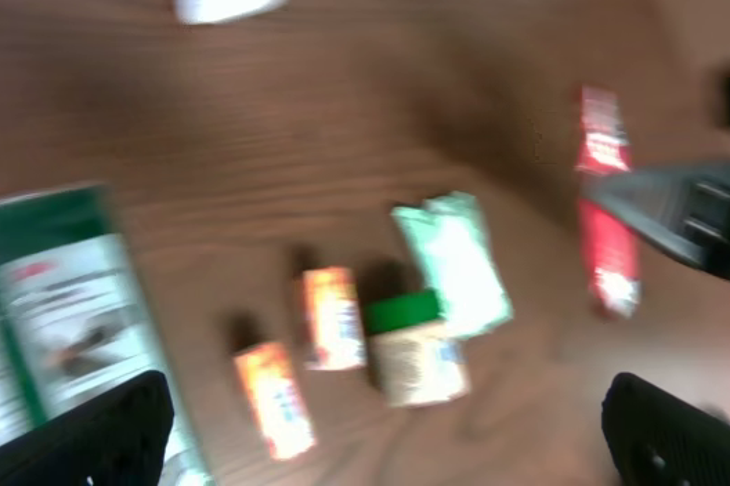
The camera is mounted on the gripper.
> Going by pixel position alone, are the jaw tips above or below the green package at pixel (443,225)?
below
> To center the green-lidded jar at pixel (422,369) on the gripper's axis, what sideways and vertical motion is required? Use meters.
0.030 right, 0.166 down
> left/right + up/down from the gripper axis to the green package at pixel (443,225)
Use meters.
0.056 right, 0.105 down
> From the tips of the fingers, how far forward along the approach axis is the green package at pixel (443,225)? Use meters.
0.317
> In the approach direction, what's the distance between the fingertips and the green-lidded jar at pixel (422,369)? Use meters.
0.190
